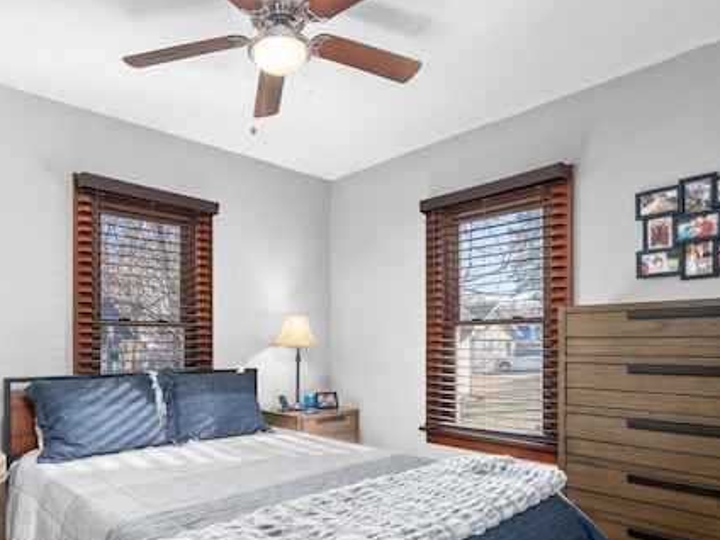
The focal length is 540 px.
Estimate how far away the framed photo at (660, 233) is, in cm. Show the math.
Edges: (658, 216), (658, 250)
Real span ~ 16.9 cm
Span in the image = 250 - 216 = 34 px
Distance from the camera = focal length * real span / span in the image = 540 * 16.9 / 34 = 268.4 cm
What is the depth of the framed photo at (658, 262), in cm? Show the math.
Edges: (635, 265), (681, 262)
Real span ~ 22.8 cm
Span in the image = sqrt((681 - 635)**2 + (265 - 262)**2) = 46 px
Distance from the camera = focal length * real span / span in the image = 540 * 22.8 / 46 = 267.7 cm
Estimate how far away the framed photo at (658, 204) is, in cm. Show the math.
Edges: (635, 206), (680, 198)
Real span ~ 23.3 cm
Span in the image = sqrt((680 - 635)**2 + (206 - 198)**2) = 46 px
Distance from the camera = focal length * real span / span in the image = 540 * 23.3 / 46 = 273.5 cm
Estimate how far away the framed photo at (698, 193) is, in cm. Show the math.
Edges: (698, 175), (698, 213)
Real span ~ 18.3 cm
Span in the image = 213 - 175 = 38 px
Distance from the camera = focal length * real span / span in the image = 540 * 18.3 / 38 = 260.1 cm
